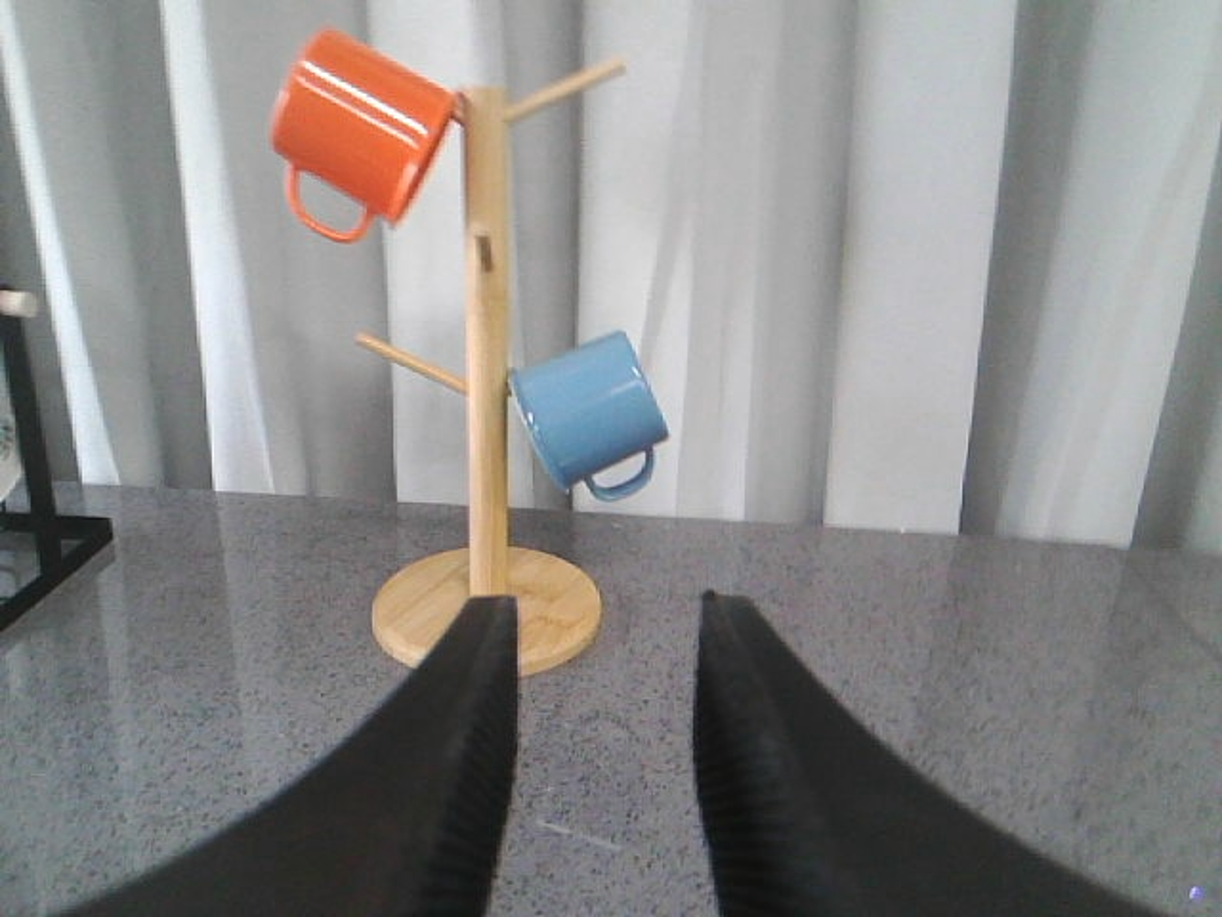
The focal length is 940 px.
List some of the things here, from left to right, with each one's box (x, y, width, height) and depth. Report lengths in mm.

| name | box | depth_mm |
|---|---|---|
| white curtain | [0, 0, 1222, 550] | 610 |
| black dish rack | [0, 315, 113, 315] | 601 |
| orange mug | [271, 29, 185, 214] | 420 |
| wooden mug tree | [357, 59, 267, 615] | 551 |
| blue mug | [510, 331, 158, 170] | 485 |

